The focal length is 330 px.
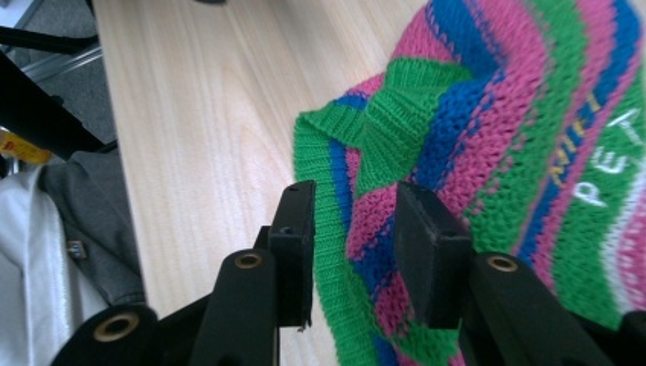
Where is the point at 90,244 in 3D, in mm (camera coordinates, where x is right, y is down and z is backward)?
(-185, 49, -262)

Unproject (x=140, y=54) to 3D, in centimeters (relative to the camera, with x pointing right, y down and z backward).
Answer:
(-11.1, -7.8, -20.0)

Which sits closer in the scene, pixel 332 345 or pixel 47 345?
pixel 332 345

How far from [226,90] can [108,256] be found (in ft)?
0.580

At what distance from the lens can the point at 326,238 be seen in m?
0.140

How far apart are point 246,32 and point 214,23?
23 mm

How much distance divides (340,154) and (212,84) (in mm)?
87

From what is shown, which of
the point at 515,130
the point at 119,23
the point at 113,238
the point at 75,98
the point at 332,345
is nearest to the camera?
the point at 515,130

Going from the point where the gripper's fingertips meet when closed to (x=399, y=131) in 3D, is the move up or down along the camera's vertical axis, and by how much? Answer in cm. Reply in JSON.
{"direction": "up", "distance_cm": 2.1}

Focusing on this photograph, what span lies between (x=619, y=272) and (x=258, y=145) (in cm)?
14.4

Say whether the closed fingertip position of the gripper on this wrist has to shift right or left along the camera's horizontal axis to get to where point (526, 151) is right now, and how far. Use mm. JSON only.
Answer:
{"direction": "right", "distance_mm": 49}

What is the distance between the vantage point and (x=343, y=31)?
17.8 cm

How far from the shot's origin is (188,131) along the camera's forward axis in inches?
6.98

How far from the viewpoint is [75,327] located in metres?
0.227

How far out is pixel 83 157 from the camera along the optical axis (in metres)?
0.305

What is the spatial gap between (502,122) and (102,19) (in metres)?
0.248

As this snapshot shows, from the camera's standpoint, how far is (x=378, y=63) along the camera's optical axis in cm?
16.8

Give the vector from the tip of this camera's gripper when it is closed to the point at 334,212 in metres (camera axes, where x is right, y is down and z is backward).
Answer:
(-0.004, 0.006, -0.030)

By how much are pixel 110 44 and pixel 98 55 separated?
1.177 m

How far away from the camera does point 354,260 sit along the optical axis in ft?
0.349

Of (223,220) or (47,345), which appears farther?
(47,345)

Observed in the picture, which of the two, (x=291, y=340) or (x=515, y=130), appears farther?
(x=291, y=340)

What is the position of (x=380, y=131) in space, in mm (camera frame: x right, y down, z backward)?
(17, -15, -96)

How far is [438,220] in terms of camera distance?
72 millimetres

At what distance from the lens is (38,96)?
37.5 centimetres

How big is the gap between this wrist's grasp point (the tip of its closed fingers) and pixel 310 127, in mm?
59

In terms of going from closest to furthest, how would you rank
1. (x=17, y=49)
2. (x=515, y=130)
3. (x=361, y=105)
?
(x=515, y=130), (x=361, y=105), (x=17, y=49)
